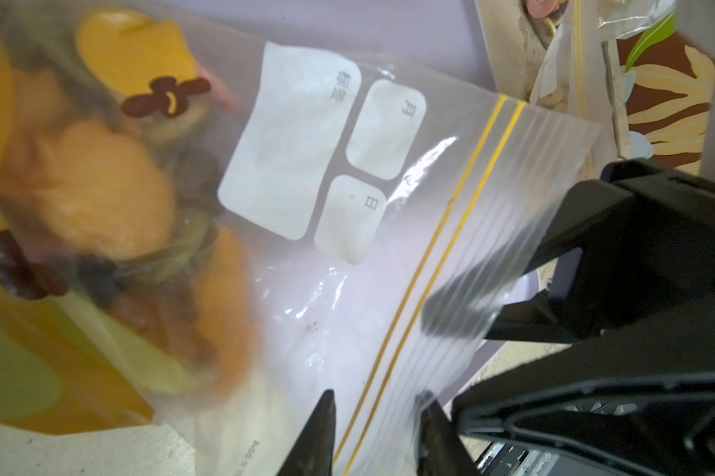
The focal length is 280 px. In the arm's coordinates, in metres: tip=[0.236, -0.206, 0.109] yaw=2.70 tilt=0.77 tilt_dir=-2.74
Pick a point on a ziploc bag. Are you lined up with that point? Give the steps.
Ziploc bag: at (569, 90)
Spot straight below the gripper: (293, 345)
Error right in the picture ≈ 0.221 m
Error up in the picture ≈ 0.193 m
Picture right, in the arm's axes = (cos(yaw), sin(yaw)) = (cos(2.70), sin(2.70)) = (-0.904, 0.427)
Picture up, in the arm's axes = (-sin(yaw), cos(yaw)) = (-0.427, -0.904)
Move = error right × picture right + error up × picture up = 0.221 × (-0.904, 0.427) + 0.193 × (-0.427, -0.904) = (-0.282, -0.080) m
Goal = tip + move = (0.236, -0.206) + (-0.282, -0.080) = (-0.046, -0.286) m
Distance to move = √((-0.282)² + (-0.080)²) = 0.293 m
Lined up (within 0.02 m)? 0.293 ≥ 0.02, so no
